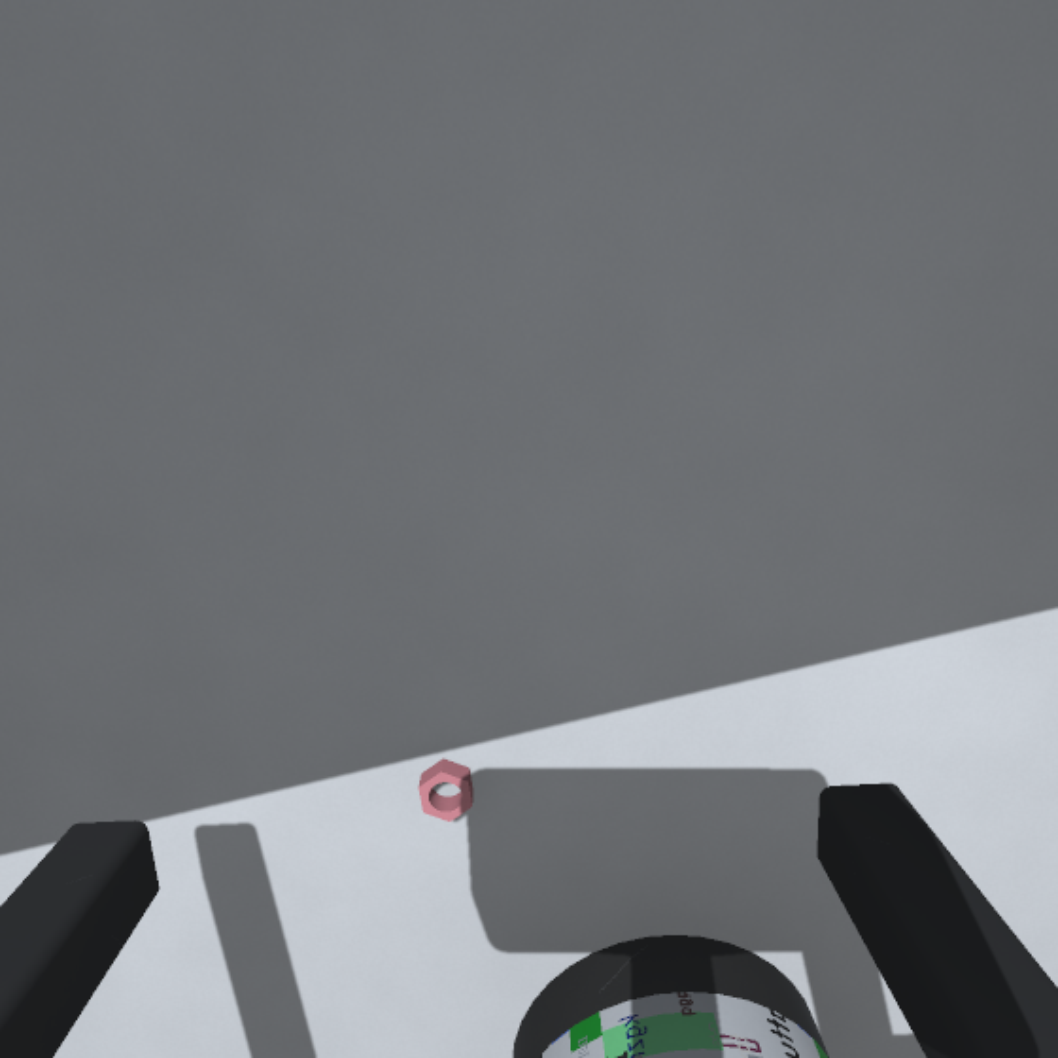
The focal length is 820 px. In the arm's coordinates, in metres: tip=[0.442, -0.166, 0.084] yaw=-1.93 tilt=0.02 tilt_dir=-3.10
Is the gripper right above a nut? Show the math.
Nut: pixel (444, 803)
Where the gripper would land: (491, 727)
Offset right in the image: about -0.011 m
Offset up in the image: about -0.015 m
Image right, in the arm's axes = (cos(yaw), sin(yaw)) = (cos(-1.93), sin(-1.93)) = (-0.352, -0.936)
Image up, in the arm's axes = (-sin(yaw), cos(yaw)) = (0.936, -0.352)
Move = offset right * image right + offset up * image up = -0.011 * (-0.352, -0.936) + (-0.015) * (0.936, -0.352) = (-0.010, 0.016) m
New position = tip + move = (0.442, -0.166) + (-0.010, 0.016) = (0.432, -0.150) m
Distance to move = sqrt((-0.010)^2 + 0.016^2) = 0.019 m
Lined up (within 0.02 m)? 0.019 < 0.02, so yes
